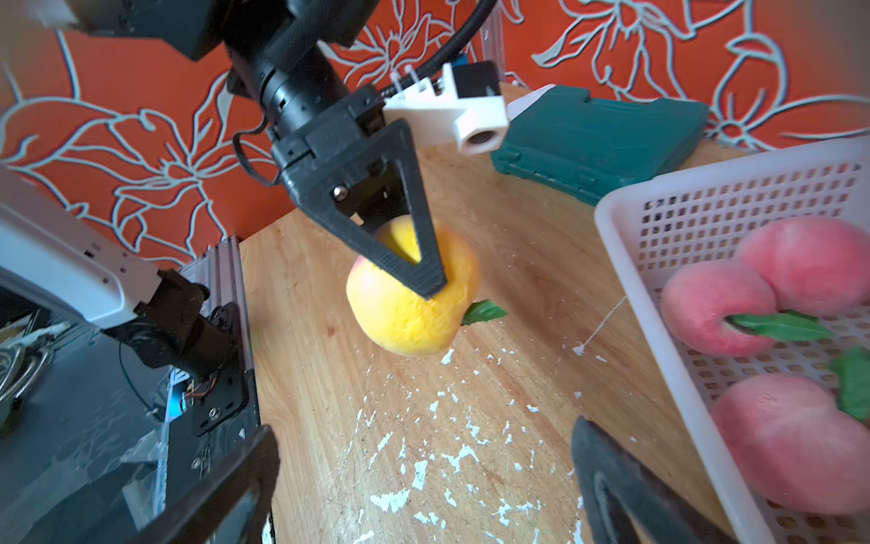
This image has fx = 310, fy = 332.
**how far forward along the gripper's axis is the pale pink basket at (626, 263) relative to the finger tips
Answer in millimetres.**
157 millimetres

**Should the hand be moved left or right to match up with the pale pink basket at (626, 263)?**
right

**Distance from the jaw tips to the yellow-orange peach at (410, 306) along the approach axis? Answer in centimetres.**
7.1 centimetres

